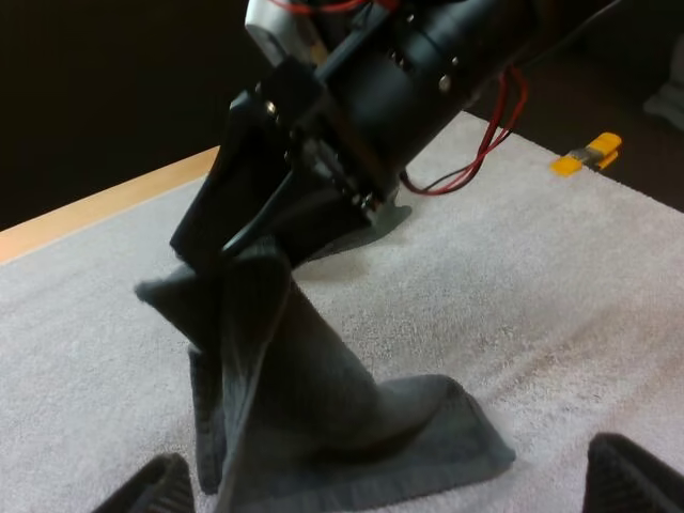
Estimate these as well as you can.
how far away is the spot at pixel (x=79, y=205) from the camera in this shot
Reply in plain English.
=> Close to 54.7 centimeters.
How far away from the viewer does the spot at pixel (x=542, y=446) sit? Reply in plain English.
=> 40.6 centimeters, roughly.
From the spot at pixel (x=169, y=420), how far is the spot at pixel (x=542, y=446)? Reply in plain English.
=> roughly 23.4 centimeters
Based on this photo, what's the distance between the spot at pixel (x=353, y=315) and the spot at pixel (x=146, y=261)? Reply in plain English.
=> 16.8 centimeters or so.
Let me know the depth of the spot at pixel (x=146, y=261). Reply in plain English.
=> About 51.0 centimeters.
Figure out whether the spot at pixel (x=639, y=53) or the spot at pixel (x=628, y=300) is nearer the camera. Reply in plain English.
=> The spot at pixel (x=628, y=300) sits closer.
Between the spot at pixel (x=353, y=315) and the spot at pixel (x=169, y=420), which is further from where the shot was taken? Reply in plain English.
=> The spot at pixel (x=353, y=315) is farther.
